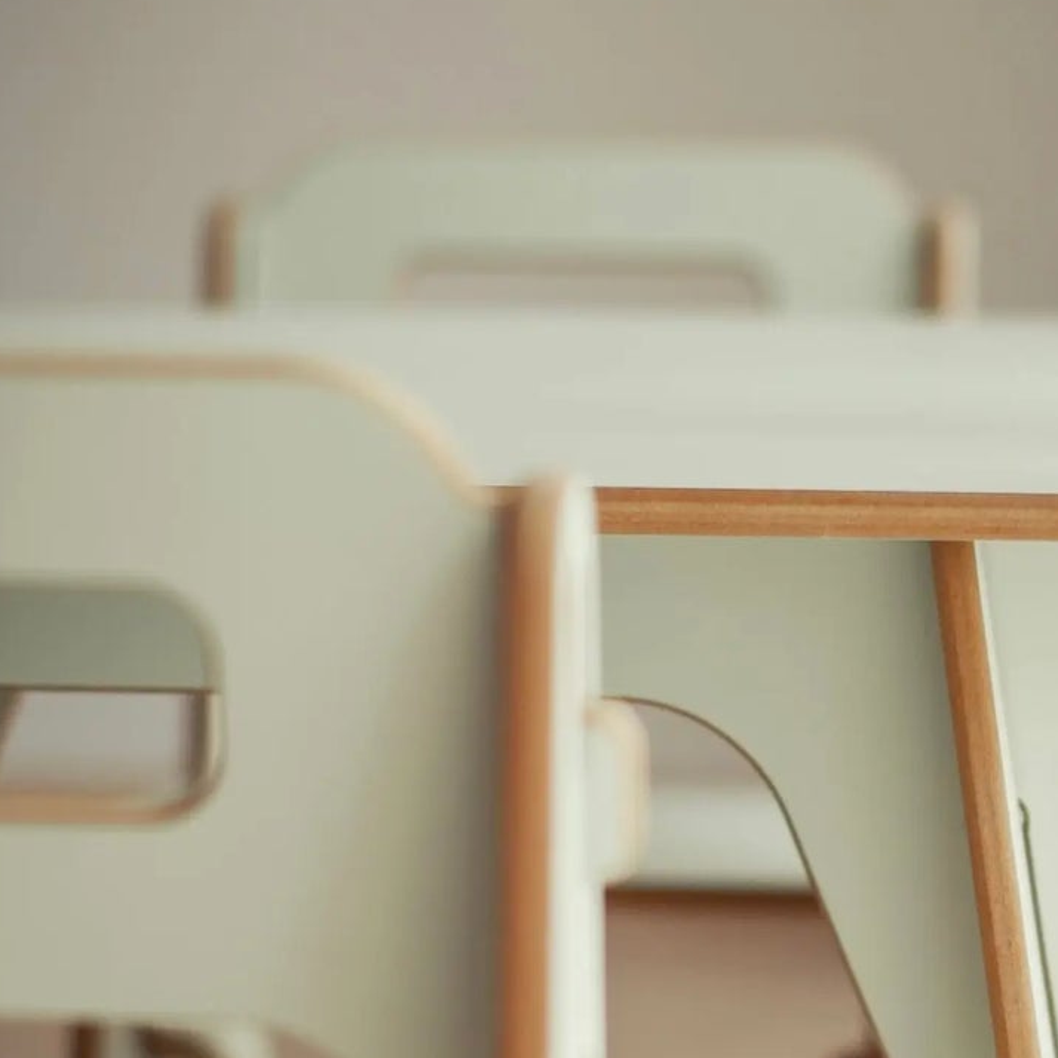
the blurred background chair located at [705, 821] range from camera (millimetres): 1286
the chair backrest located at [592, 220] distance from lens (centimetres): 135
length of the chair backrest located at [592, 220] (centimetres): 27
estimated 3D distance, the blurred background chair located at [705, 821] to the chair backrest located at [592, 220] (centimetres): 23
